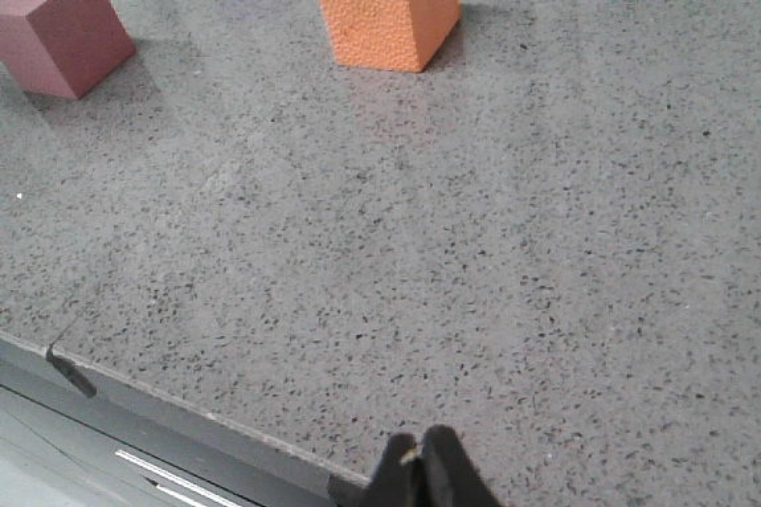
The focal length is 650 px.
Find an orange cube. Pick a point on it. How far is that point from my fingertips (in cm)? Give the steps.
Where the fingertips would meet: pixel (435, 481), depth ~ 11.7 cm
Orange cube: pixel (387, 29), depth ~ 37.4 cm
Ahead = object depth - fingertip depth = 37.4 - 11.7 = 25.7 cm
Right of the fingertips ~ -2.1 cm
Down from the fingertips ~ -18.8 cm
Straight-line distance = sqrt(ahead**2 + right**2 + down**2) = sqrt(25.7**2 + (-2.1)**2 + (-18.8)**2) = 31.9 cm
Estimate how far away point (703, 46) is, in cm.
35.6
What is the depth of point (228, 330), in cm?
28.7
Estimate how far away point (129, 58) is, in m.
0.462
